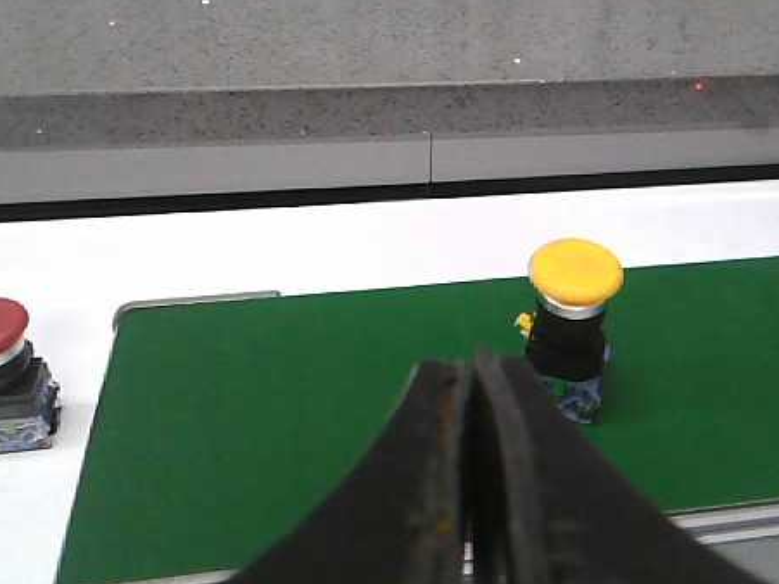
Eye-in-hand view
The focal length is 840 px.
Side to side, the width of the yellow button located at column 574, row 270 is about 3.6 centimeters.
